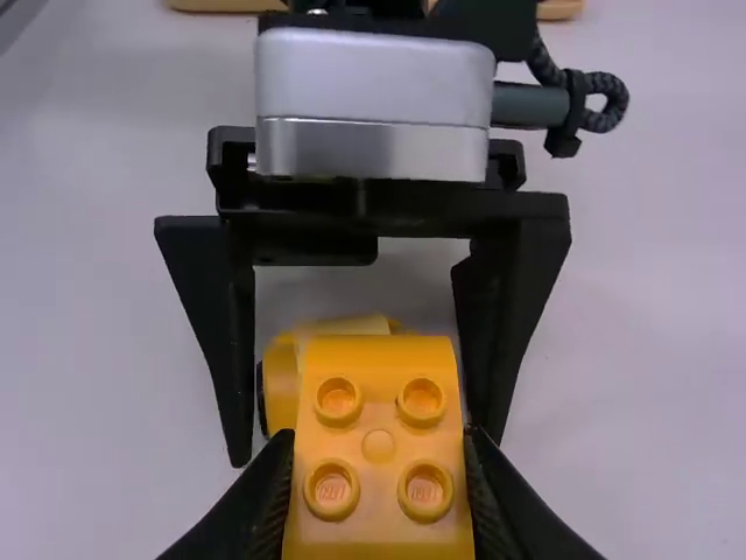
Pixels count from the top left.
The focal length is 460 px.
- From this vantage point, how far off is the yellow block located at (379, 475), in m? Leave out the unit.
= 0.081
